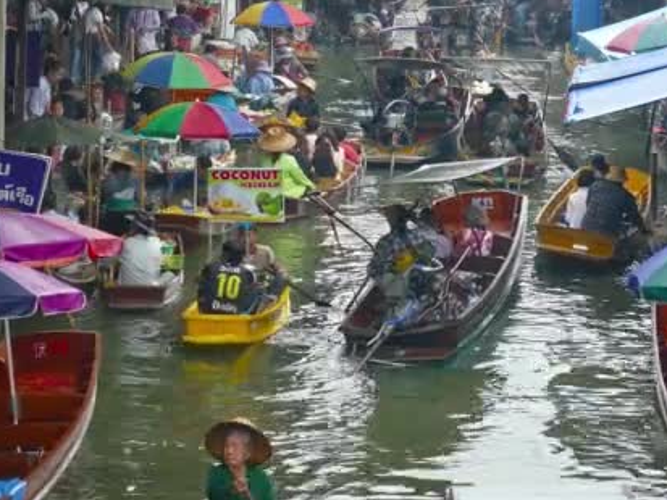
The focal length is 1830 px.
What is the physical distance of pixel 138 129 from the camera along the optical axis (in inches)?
850

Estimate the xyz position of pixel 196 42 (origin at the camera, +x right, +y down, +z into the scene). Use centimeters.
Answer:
(-266, -403, 3553)

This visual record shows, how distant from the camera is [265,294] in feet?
60.4

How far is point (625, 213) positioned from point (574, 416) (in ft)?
19.4

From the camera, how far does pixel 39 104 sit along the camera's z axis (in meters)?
23.9

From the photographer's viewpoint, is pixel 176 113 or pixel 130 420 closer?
pixel 130 420

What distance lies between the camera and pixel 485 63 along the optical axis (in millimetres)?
35591

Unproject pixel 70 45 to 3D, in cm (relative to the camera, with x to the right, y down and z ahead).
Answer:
(-408, -317, 2843)

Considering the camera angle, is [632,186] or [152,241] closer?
[152,241]

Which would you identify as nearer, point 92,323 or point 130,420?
point 130,420

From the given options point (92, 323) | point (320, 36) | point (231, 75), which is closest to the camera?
point (92, 323)

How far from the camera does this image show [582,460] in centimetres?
1528

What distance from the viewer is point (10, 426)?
13.7 m

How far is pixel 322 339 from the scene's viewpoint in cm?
1897

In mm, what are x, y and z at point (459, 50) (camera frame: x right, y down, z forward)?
(2997, -4745, 43497)

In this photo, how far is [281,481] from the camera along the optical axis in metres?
14.5

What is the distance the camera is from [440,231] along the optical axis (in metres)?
20.7

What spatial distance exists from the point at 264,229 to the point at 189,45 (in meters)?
9.91

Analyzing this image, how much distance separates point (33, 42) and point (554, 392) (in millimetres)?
9827

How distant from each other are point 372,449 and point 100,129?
656cm

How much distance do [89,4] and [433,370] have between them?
12.6 m

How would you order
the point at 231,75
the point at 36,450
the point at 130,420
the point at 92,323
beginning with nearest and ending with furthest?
the point at 36,450, the point at 130,420, the point at 92,323, the point at 231,75

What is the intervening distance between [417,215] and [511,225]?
4.00 meters
